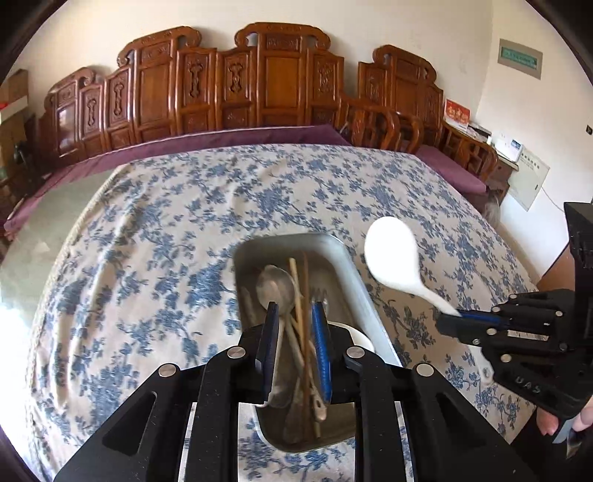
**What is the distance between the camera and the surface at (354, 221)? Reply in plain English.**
Depth: 37.6cm.

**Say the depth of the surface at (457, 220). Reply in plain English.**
43.0cm, roughly.

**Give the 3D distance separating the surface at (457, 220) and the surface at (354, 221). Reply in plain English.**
Just about 28.2cm.

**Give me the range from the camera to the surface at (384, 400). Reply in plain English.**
Approximately 5.4cm.

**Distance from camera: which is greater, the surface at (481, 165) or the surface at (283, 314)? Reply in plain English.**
Probably the surface at (481, 165).

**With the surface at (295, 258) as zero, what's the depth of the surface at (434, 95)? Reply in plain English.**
The surface at (434, 95) sits 82.9cm further back.

